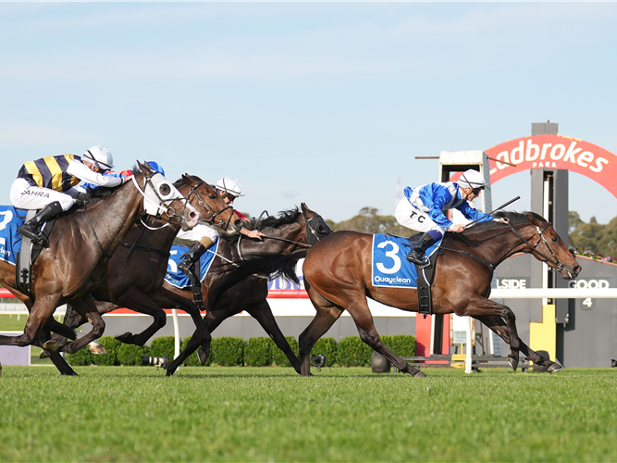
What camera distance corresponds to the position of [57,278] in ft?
36.0

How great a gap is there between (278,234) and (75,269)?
456 centimetres

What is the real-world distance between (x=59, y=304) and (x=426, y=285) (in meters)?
3.40

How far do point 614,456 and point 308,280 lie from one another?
29.2 feet

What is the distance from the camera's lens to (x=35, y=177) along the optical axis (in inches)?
471

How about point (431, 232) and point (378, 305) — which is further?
point (378, 305)

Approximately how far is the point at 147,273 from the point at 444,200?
281 cm

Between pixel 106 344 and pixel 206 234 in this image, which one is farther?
pixel 106 344

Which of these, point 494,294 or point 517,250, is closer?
point 517,250

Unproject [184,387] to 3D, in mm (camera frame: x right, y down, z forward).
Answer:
(-763, 959, 9148)

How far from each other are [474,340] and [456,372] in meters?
2.36

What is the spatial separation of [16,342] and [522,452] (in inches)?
275

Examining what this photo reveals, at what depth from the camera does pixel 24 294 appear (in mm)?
12146

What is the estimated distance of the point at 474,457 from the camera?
4808 millimetres

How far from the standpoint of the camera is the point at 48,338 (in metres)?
13.4

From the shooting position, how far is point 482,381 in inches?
415

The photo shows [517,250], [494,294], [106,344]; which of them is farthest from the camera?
[106,344]

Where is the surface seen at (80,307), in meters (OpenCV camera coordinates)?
(-1.99, 0.66, 12.96)

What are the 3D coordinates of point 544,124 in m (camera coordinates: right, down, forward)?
(4.28, -1.94, 26.90)

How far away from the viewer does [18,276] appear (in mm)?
11145

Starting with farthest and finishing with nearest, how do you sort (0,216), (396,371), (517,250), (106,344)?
(106,344) > (396,371) > (517,250) > (0,216)

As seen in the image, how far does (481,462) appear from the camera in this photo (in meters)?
4.69

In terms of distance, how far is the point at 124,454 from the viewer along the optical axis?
4943mm
